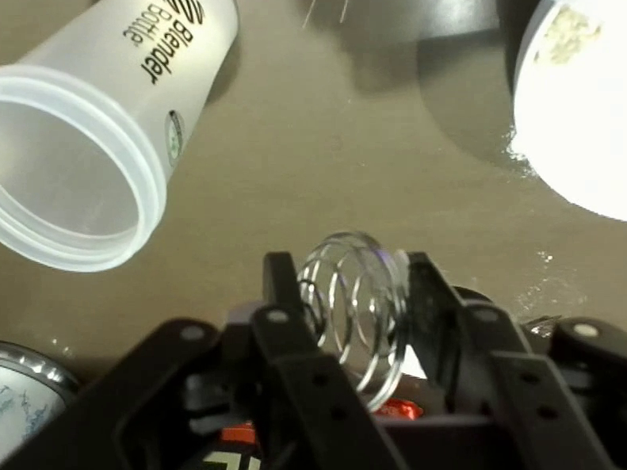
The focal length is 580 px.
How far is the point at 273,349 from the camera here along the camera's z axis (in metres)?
0.12

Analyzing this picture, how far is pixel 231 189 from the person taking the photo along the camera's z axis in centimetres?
45.2

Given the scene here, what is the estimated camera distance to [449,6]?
33.9cm

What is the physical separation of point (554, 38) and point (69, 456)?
26.8 cm

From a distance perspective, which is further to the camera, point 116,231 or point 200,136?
point 200,136

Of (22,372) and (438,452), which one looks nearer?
(438,452)

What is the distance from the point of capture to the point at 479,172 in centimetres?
40.8

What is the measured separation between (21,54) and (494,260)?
380 millimetres

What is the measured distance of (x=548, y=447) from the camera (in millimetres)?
84

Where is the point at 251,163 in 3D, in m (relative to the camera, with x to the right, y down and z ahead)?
(-0.047, -0.053, 0.432)

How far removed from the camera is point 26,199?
26.3cm

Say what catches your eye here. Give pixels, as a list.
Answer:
- wire whisk ball (349, 309)

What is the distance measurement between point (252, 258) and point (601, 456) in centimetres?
42.8

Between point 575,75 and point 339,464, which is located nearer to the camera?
point 339,464

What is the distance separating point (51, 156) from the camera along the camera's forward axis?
279 millimetres

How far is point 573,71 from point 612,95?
3.2cm

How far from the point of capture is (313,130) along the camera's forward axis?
405 mm

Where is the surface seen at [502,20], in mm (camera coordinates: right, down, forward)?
(104, -120, 340)
